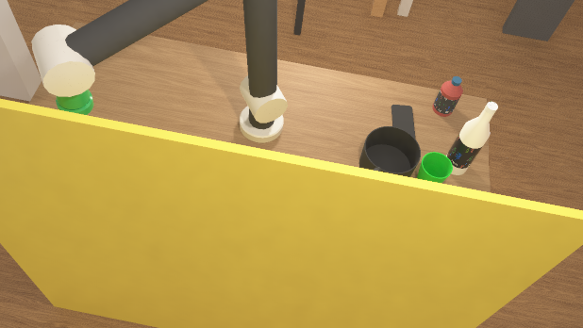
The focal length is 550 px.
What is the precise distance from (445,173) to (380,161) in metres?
0.202

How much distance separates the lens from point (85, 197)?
135.2 centimetres

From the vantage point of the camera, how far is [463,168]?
168.4 cm

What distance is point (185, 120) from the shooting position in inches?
68.45

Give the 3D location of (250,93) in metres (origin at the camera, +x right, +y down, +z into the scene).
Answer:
(-0.119, -0.205, 1.588)

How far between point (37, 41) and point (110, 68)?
2.205ft

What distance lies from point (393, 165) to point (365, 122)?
0.183 metres

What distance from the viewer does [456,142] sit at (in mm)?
1635

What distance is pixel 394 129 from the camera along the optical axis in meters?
1.684

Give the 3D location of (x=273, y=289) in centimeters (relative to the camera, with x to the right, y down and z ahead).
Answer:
(-5.5, 38.0, 166.6)

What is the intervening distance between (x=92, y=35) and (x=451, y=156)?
107.8 centimetres

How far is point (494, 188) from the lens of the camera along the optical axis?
2.782 metres

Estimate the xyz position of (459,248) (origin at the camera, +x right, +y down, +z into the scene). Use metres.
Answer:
(0.378, 0.189, 1.240)

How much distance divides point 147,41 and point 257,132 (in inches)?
22.00

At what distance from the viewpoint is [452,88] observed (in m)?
1.744

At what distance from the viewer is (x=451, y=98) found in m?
1.760

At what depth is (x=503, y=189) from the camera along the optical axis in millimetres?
2781
